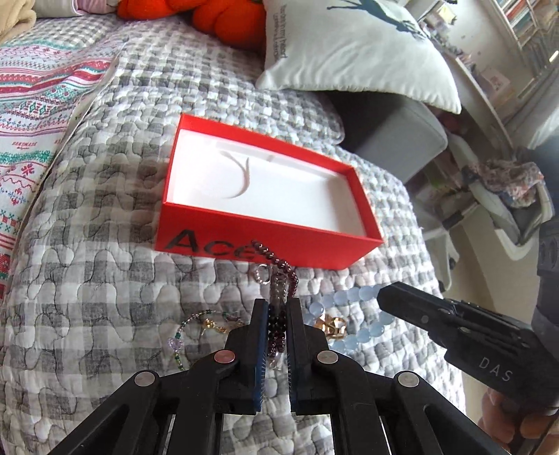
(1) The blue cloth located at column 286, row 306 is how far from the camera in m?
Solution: I can't find the blue cloth in this picture.
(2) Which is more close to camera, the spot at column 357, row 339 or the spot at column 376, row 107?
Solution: The spot at column 357, row 339
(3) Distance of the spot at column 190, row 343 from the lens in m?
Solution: 0.152 meters
